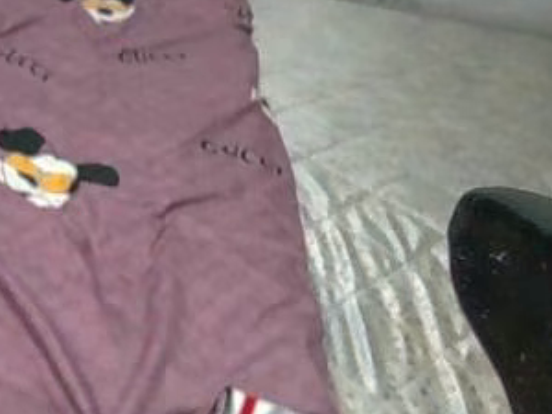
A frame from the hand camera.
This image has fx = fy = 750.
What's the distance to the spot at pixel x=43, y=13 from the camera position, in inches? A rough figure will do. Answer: 40 in
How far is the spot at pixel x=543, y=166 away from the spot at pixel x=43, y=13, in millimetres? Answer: 729 mm
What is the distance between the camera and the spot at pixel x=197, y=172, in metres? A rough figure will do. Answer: 0.80 m
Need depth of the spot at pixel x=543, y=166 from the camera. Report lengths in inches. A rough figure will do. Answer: 43 in
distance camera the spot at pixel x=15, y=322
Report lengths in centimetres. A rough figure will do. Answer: 56 cm
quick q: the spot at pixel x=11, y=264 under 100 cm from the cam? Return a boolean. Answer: true
